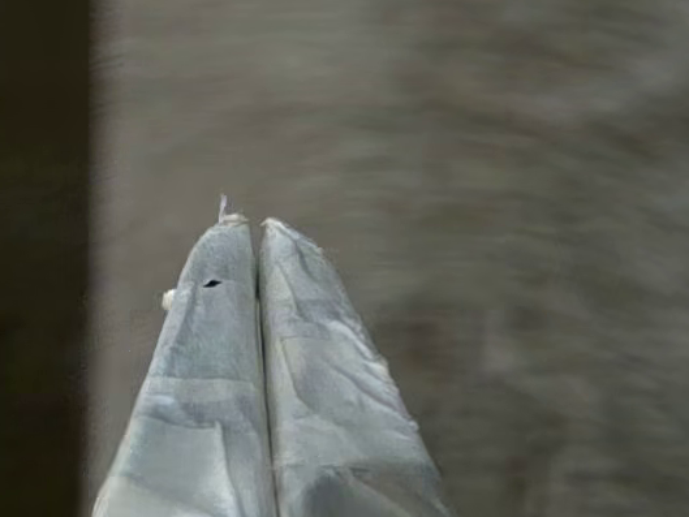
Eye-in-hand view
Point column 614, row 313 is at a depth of 715 millimetres.
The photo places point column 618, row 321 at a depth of 715 millimetres.
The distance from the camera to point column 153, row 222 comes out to 646 millimetres.
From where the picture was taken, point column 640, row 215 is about 736 millimetres away.
